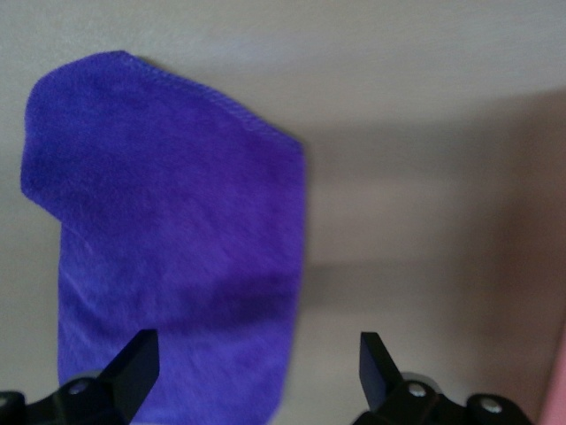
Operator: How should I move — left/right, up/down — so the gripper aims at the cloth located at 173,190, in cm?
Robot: left 5, up 7
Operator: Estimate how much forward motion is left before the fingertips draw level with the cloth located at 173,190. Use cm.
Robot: 3
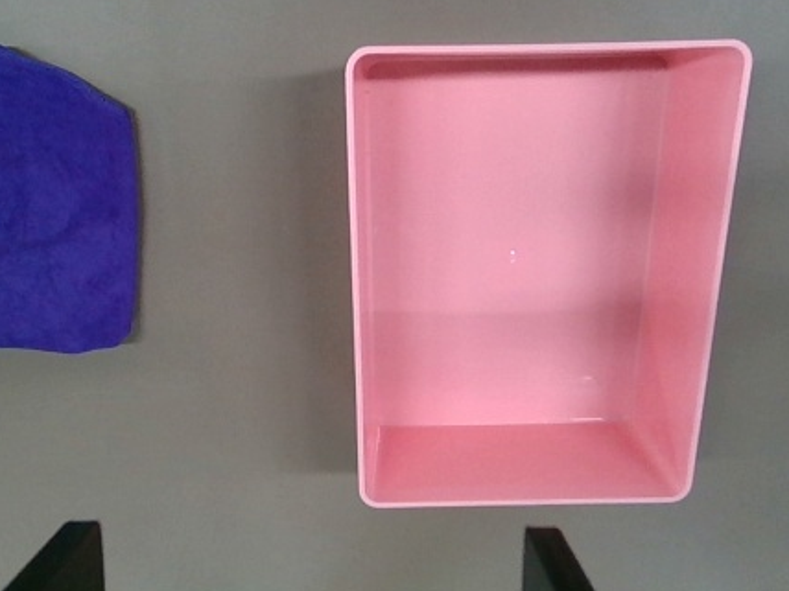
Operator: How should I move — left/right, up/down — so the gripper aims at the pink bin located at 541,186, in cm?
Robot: right 15, up 9
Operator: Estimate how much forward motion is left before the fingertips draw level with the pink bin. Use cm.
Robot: 39
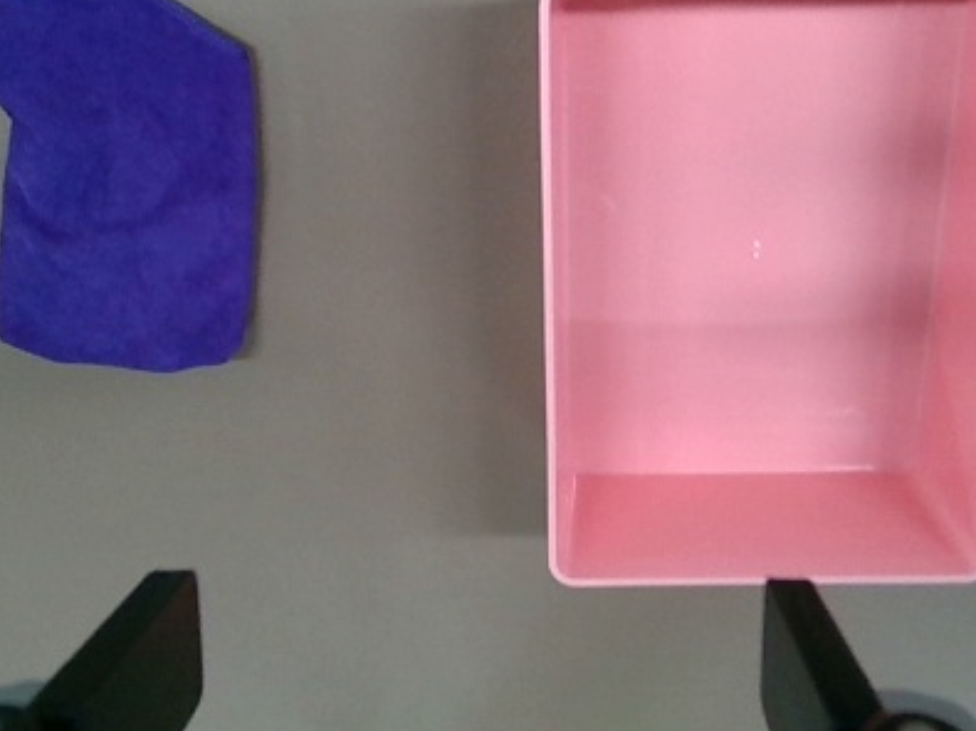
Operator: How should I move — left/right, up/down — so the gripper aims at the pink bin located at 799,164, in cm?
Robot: right 15, up 6
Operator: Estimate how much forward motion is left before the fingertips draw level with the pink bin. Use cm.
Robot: 39
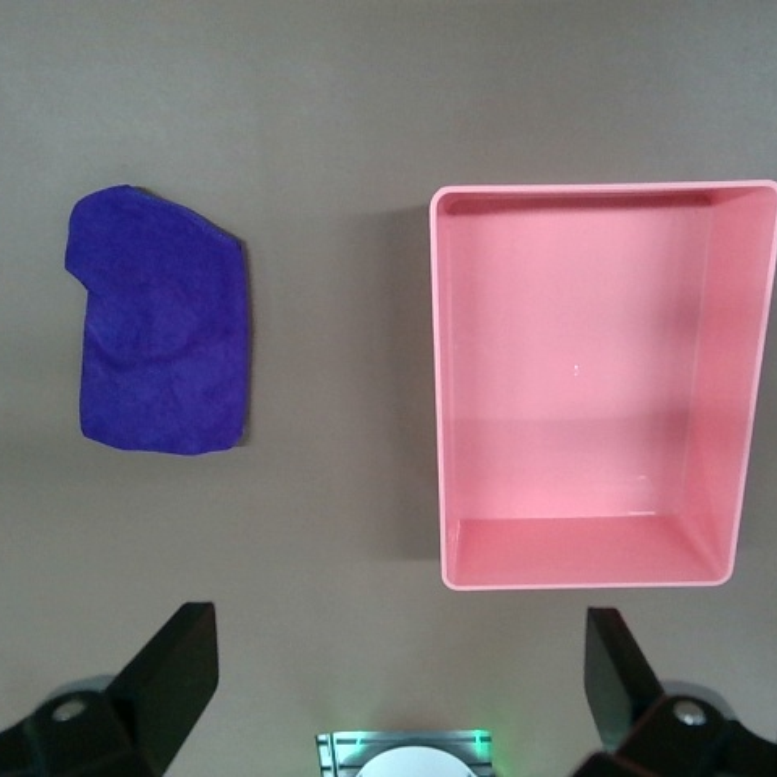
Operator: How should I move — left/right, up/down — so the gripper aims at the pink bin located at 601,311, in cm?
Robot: right 15, up 8
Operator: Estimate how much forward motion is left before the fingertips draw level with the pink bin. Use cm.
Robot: 39
